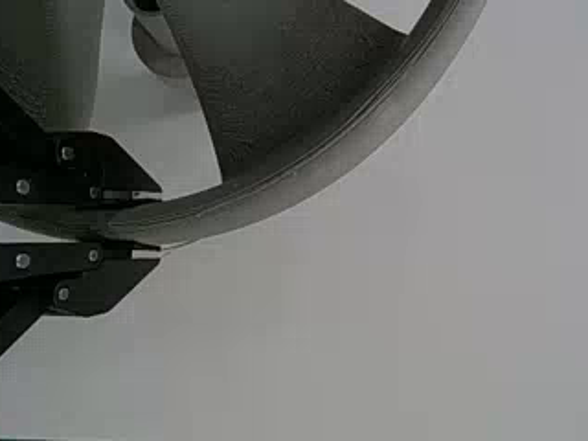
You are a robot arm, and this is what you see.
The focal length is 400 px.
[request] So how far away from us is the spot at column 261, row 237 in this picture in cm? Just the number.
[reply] 31.2
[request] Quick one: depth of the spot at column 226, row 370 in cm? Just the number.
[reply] 30.4
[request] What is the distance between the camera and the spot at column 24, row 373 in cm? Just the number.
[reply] 32.1
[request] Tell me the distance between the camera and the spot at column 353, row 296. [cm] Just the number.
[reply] 29.9
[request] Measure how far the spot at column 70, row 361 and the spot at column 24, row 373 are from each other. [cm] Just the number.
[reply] 3.8
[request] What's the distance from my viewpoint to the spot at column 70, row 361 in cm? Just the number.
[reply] 31.8
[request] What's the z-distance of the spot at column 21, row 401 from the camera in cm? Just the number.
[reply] 31.9
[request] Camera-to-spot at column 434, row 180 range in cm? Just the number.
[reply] 30.1
